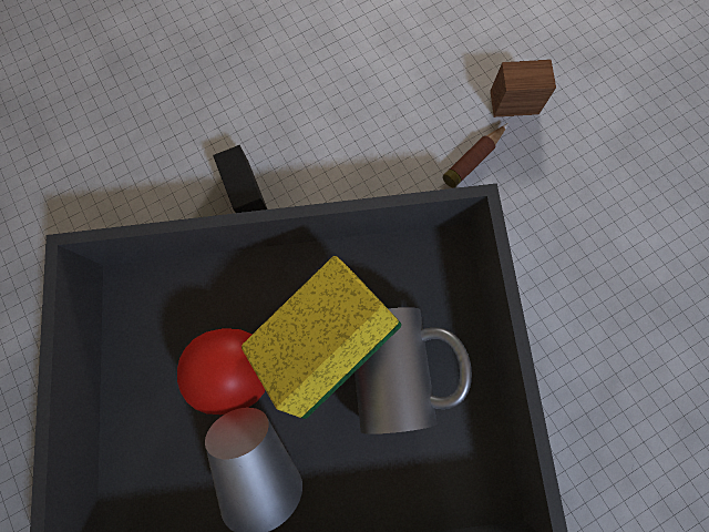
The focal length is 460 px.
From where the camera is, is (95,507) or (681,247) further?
(681,247)

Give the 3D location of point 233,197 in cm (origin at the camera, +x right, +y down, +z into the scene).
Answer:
(-11.9, -6.7, 45.3)

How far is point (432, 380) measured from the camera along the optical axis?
0.439m

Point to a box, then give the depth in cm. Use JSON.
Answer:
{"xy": [239, 181], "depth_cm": 45.7}

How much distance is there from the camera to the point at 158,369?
448 millimetres

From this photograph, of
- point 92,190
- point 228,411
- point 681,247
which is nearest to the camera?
point 228,411

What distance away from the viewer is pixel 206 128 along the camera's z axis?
0.514 m

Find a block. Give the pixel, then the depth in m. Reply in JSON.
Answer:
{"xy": [522, 88], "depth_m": 0.462}

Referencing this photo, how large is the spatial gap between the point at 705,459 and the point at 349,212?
391 millimetres

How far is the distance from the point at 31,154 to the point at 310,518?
48.1cm

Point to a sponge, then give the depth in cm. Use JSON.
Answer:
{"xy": [318, 339], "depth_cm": 34.2}

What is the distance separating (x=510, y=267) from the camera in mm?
390

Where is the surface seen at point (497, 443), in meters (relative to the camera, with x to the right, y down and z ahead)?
(0.131, 0.163, 0.424)

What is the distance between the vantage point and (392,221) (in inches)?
17.43

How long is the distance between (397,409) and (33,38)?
1.946 ft

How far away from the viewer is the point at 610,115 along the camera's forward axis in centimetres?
50.5

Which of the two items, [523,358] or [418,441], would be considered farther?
[418,441]

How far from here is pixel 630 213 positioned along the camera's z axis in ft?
1.565

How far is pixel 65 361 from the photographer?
15.67 inches

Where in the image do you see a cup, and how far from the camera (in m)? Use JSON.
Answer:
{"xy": [252, 472], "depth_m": 0.344}

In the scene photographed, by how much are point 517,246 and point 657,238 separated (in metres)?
0.141
